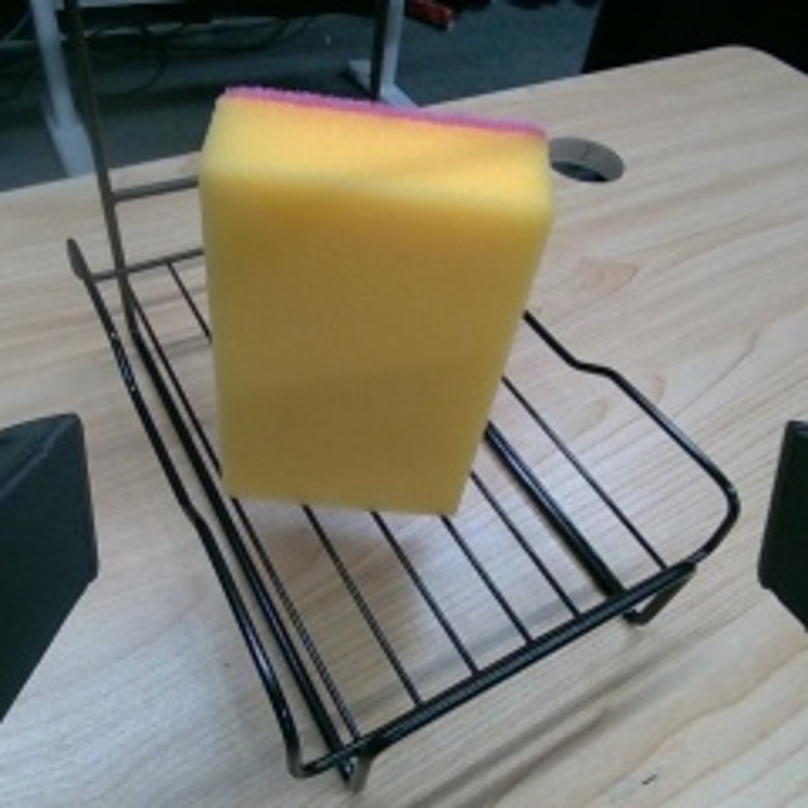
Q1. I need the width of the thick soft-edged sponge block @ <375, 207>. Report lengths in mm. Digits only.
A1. 66

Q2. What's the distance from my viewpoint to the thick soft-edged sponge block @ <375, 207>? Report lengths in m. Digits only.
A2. 0.140

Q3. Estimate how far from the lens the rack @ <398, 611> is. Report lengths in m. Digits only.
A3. 0.236

